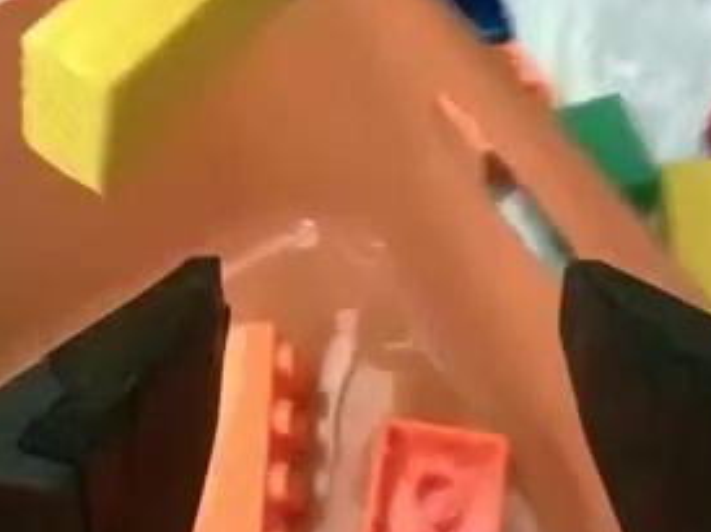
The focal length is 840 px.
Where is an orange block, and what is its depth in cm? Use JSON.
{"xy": [255, 494], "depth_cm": 20.4}
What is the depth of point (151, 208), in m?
0.265
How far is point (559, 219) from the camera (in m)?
0.156
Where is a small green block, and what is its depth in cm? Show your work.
Position in the image: (595, 123)
Opposite edges: (581, 103), (657, 185)
Apparent size = sqrt((657 - 581)**2 + (185 - 103)**2) = 112 px
Real size ~ 3.1 cm
Distance = focal length * real size / apparent size = 840 * 3.1 / 112 = 23.2 cm
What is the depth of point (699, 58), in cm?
27.7
